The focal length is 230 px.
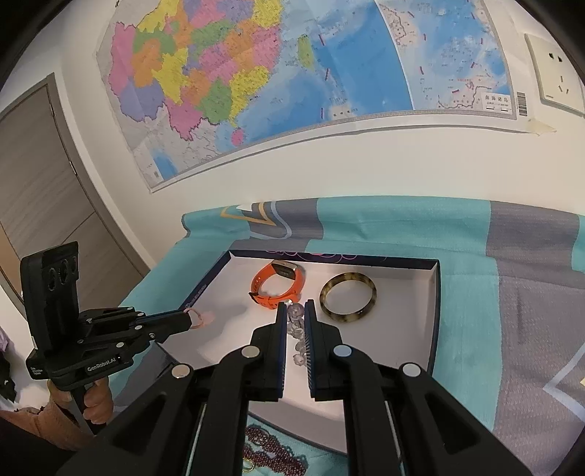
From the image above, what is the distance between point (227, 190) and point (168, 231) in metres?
0.486

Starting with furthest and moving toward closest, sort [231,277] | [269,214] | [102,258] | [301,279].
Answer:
1. [102,258]
2. [269,214]
3. [231,277]
4. [301,279]

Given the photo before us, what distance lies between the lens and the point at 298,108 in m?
0.257

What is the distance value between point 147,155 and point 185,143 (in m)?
0.231

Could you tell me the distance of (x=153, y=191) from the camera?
0.633 meters

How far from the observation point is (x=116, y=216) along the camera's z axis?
1.067m

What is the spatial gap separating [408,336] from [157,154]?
66.6 centimetres

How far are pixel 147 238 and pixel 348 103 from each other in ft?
3.868

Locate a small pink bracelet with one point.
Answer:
(199, 316)

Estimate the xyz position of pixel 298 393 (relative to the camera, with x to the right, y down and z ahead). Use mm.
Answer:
(5, 124, 171)

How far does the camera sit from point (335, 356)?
7.6cm

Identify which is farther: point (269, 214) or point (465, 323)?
point (269, 214)

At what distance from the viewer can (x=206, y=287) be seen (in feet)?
1.026

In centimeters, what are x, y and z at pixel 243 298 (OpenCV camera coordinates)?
(-6.7, 6.1, 29.0)

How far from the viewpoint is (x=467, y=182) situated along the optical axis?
8.13 inches

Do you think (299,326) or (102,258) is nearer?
(299,326)

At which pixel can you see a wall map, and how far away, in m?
(292,84), 0.235 m

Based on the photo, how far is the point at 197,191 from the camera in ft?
1.657

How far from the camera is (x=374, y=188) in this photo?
0.943 feet
